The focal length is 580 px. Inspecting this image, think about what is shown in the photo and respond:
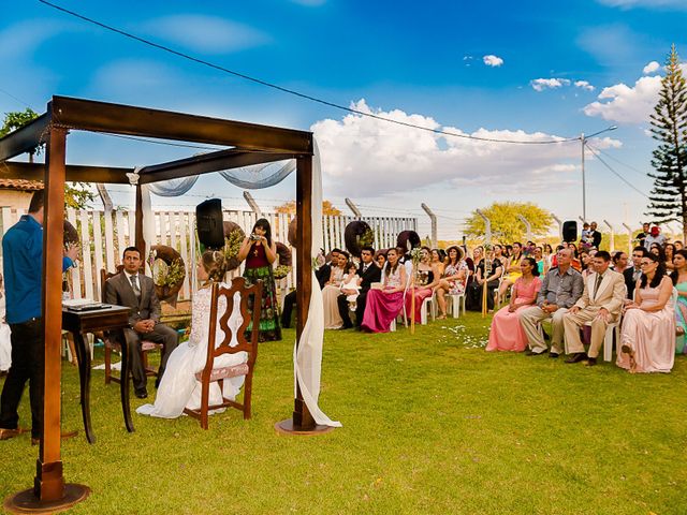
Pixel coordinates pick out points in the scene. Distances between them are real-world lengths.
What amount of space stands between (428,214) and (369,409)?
10617mm

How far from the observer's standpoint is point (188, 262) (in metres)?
9.29

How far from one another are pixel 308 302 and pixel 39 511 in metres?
2.21

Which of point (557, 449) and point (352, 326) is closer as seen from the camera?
point (557, 449)

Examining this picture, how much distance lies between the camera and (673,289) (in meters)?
6.75

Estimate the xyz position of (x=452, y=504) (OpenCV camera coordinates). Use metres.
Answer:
(0.61, 1.39, 3.27)

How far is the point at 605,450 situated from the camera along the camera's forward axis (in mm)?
4117

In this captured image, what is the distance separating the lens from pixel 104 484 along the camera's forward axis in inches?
140

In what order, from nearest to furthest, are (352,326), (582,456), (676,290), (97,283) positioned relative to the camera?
(582,456) < (676,290) < (97,283) < (352,326)

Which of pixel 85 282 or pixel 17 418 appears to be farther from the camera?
pixel 85 282

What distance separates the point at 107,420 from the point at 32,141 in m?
2.40

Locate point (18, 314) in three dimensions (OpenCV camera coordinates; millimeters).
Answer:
(-2273, 402, 4086)

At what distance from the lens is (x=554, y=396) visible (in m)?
5.46

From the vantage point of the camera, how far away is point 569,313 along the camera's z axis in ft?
22.8

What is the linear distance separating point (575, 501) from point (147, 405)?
3.53m

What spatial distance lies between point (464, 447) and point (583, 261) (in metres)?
7.81

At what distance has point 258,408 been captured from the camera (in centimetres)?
514

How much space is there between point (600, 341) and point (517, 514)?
413 centimetres

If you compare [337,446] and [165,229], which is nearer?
[337,446]

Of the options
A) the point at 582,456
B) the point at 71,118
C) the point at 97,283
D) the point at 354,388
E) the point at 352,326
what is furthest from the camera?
the point at 352,326

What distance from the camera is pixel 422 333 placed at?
9172mm

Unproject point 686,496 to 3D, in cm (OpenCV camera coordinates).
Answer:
(200, 139, 341)

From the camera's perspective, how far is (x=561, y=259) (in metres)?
7.18
